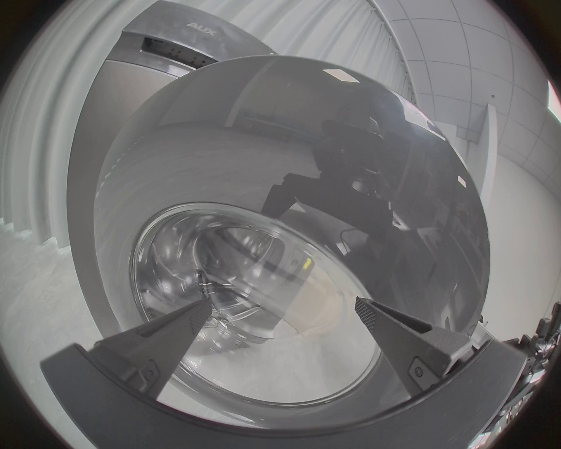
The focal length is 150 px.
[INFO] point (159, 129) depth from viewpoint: 5.8 inches
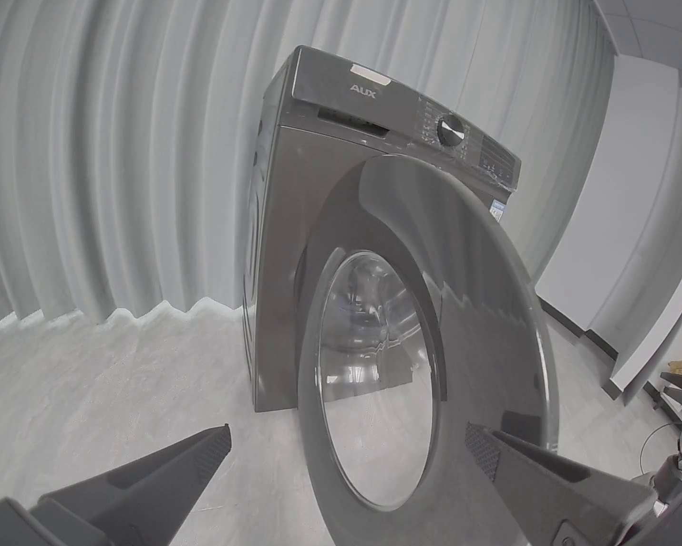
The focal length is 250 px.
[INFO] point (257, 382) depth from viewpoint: 22.5 inches
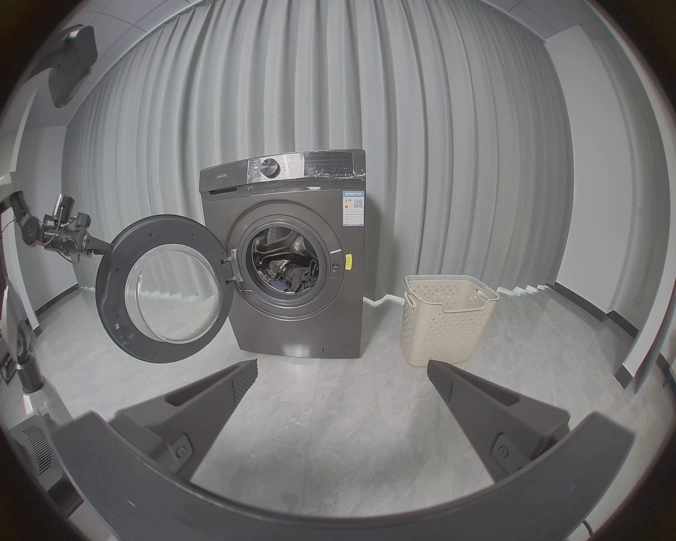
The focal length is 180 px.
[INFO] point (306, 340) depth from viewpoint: 30.0 inches
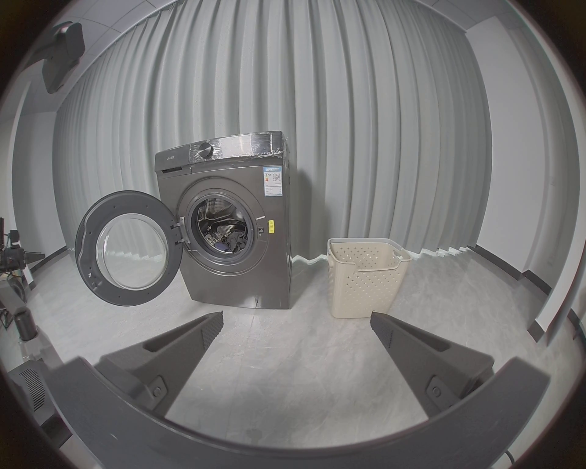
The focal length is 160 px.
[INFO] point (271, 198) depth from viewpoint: 23.5 inches
